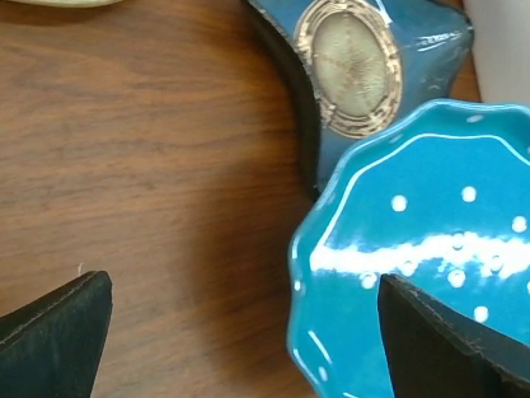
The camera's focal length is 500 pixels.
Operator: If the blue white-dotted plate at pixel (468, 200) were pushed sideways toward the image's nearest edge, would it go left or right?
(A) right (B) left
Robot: (A) right
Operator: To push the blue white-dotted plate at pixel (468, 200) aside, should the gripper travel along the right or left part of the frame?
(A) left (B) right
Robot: (B) right
